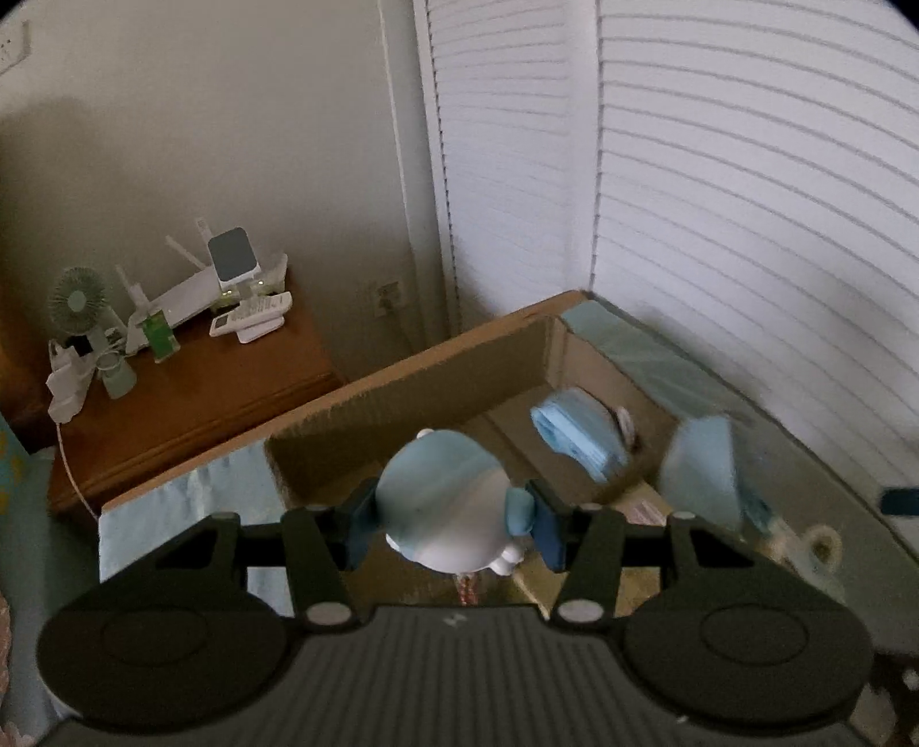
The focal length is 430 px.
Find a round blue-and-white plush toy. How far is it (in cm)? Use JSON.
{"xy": [451, 509], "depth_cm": 12.4}
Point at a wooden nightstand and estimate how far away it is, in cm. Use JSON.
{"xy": [218, 387], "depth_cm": 50.0}
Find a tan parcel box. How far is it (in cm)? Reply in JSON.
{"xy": [477, 385], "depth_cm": 31.9}
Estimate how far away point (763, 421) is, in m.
0.301
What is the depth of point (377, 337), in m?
1.013
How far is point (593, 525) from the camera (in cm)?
9.3
